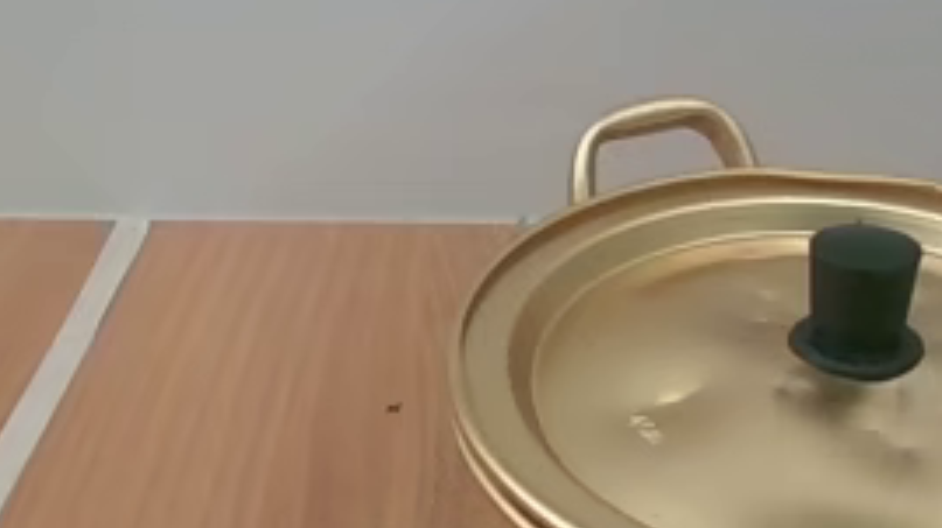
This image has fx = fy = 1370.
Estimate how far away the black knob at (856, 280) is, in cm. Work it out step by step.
True span ~ 3.3 cm
Edges: (856, 222), (856, 382)
Span in the image = 382 - 222 = 160 px
Distance from the camera = focal length * true span / span in the image = 1370 * 3.3 / 160 = 28.3 cm
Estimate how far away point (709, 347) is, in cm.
28.8
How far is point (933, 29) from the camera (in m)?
0.46
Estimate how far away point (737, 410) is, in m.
0.27
